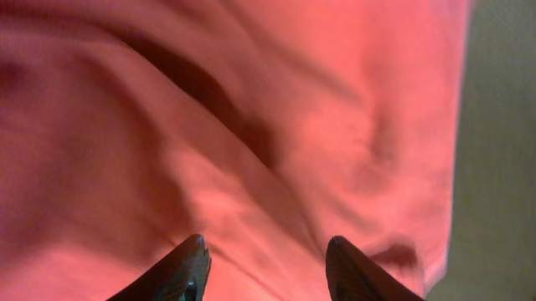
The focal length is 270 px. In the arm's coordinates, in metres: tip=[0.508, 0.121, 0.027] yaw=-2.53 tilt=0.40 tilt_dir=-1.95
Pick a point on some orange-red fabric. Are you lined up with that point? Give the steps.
Orange-red fabric: at (237, 120)
Spot straight below the gripper: (242, 212)
Gap right in the image: about -0.001 m
Gap up in the image: about 0.041 m
Image right, in the arm's axes = (cos(yaw), sin(yaw)) = (cos(-2.53), sin(-2.53)) = (-0.819, -0.574)
Image up, in the arm's axes = (-sin(yaw), cos(yaw)) = (0.574, -0.819)
Move = gap right * image right + gap up * image up = -0.001 * (-0.819, -0.574) + 0.041 * (0.574, -0.819) = (0.024, -0.033) m
New position = tip + move = (0.508, 0.121) + (0.024, -0.033) = (0.532, 0.088) m
Distance to move = sqrt(0.024^2 + (-0.033)^2) = 0.041 m
Lined up (within 0.02 m)? 0.041 >= 0.02, so no
